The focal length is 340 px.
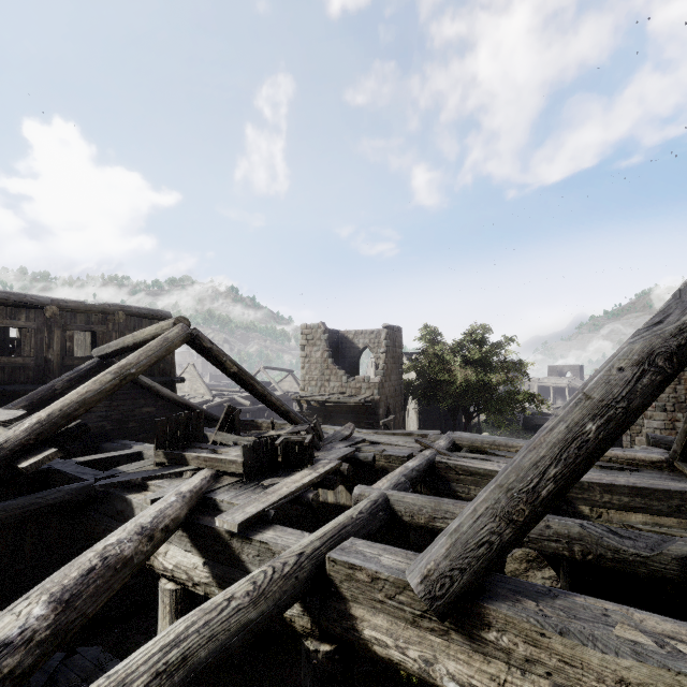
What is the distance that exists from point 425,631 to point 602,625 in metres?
1.32

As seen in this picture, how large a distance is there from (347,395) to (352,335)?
8096mm

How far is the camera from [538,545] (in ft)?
12.8

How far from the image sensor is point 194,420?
7203 millimetres

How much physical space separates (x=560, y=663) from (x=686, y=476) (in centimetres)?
585

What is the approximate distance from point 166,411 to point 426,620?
37.8ft

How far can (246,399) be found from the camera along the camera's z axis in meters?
34.8

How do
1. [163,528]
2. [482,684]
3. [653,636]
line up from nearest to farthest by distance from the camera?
1. [653,636]
2. [482,684]
3. [163,528]

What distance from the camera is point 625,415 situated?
2.83 m

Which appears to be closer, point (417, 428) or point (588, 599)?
point (588, 599)

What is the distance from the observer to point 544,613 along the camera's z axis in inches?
101

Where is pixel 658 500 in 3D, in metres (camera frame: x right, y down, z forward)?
(4.69, 2.34, 5.11)

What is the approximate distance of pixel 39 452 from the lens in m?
5.29

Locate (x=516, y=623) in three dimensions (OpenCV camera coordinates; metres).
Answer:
(1.29, 2.08, 2.56)

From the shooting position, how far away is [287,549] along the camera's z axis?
3713mm

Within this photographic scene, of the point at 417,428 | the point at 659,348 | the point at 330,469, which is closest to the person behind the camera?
the point at 659,348

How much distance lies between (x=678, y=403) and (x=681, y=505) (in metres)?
15.2

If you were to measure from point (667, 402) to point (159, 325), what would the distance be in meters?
21.3

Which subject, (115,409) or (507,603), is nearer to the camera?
(507,603)

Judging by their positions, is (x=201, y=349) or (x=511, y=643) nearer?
(x=511, y=643)

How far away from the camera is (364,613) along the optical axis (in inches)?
128

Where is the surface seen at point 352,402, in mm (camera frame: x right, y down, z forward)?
(557, 3574, 20984)

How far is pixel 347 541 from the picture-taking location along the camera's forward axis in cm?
382
